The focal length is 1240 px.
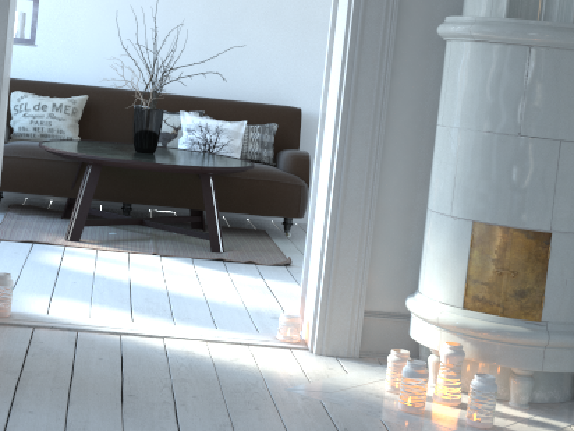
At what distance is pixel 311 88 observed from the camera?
8.79m

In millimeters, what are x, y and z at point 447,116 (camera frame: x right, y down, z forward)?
(583, -360, 4514)

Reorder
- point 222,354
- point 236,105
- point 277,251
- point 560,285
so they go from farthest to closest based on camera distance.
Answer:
1. point 236,105
2. point 277,251
3. point 222,354
4. point 560,285

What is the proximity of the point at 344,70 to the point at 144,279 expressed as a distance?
1.79 m

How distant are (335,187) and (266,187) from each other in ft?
10.1

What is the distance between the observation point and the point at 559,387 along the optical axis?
4533 millimetres

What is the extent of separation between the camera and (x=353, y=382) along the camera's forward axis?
4485mm

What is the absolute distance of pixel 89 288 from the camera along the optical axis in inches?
223

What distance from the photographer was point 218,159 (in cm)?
751

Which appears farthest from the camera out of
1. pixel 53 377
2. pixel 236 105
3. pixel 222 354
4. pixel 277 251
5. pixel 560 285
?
pixel 236 105

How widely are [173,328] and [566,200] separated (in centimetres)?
164

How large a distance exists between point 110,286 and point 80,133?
9.07ft

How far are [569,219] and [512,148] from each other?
313mm

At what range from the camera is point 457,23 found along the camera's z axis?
4.43 m

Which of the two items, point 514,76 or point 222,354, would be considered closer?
point 514,76

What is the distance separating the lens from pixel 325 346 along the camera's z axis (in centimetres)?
487

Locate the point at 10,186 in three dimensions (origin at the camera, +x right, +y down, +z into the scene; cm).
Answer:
(-173, -18, 763)

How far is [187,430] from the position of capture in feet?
12.1

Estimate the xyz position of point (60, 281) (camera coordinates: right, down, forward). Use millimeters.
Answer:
(-1060, 307, 5754)

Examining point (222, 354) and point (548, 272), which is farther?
point (222, 354)

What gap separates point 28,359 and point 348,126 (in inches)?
58.8

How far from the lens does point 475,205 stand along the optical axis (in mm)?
4391

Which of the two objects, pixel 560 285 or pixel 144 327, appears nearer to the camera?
pixel 560 285
